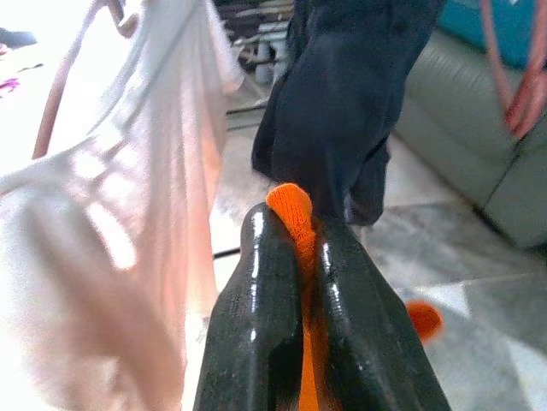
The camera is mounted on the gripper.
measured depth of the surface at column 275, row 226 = 8 centimetres.
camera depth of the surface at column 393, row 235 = 104 centimetres.
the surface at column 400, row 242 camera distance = 102 centimetres.
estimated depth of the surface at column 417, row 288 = 91 centimetres.
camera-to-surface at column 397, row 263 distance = 97 centimetres.
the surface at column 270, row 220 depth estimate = 8 centimetres.
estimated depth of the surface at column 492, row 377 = 77 centimetres.
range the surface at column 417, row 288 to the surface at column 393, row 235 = 18 centimetres.
